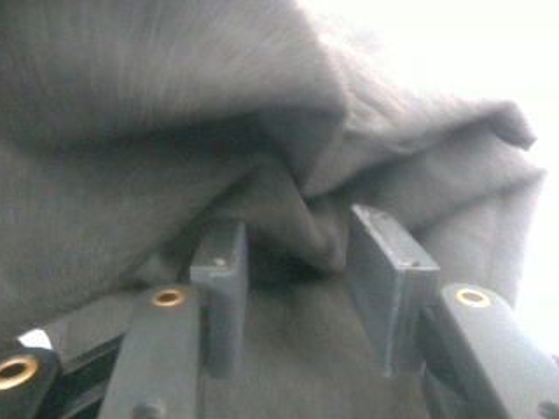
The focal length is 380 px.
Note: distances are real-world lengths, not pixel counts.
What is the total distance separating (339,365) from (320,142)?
7.5 centimetres

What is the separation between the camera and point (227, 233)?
3.85 inches

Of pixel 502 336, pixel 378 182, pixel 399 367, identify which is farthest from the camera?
pixel 378 182

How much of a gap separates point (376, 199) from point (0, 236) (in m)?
0.134

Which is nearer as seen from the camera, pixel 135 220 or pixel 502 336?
pixel 502 336

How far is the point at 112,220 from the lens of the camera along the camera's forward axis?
0.094 m

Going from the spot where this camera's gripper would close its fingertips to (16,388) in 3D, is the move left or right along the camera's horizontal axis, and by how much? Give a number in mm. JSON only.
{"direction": "left", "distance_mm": 45}

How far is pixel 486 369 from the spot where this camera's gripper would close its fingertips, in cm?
6.4

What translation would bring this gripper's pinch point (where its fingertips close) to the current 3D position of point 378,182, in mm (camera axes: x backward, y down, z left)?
(-54, -20, -38)

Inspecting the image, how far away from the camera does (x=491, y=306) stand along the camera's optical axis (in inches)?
2.74

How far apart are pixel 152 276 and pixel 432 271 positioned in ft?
0.348

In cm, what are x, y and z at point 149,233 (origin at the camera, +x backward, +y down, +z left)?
(-10.0, 0.6, 3.5)

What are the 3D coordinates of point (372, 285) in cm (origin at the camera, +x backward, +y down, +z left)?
(-9.0, 1.8, -2.2)

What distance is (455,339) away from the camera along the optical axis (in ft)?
0.212

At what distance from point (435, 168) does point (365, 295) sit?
9.6cm

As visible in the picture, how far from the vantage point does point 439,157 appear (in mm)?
168

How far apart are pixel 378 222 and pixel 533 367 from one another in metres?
0.046

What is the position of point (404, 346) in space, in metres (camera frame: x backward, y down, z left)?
(-0.083, 0.030, -0.027)

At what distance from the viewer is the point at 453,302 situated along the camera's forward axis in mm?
70

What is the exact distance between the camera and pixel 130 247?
9.8 centimetres

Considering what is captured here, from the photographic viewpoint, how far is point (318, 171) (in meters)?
0.133

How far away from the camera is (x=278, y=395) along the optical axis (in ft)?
0.395

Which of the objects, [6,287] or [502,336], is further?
[6,287]

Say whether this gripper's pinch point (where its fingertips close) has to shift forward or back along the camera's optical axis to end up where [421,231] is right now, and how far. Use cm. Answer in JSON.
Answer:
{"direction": "forward", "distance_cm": 5.4}

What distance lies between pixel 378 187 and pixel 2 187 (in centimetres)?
13.5

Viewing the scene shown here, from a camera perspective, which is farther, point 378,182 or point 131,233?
point 378,182

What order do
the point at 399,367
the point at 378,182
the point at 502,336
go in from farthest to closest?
the point at 378,182 > the point at 399,367 > the point at 502,336
